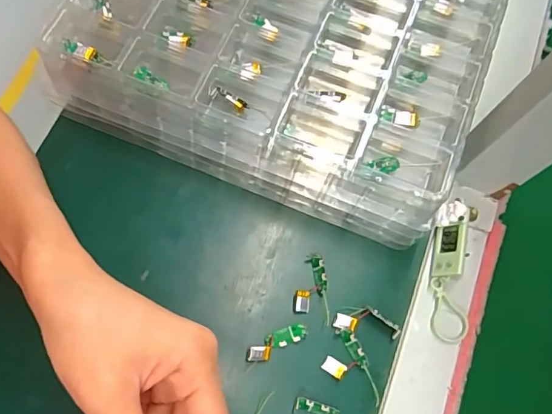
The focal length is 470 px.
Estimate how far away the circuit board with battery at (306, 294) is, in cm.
32.9
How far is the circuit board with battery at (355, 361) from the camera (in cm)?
31.3
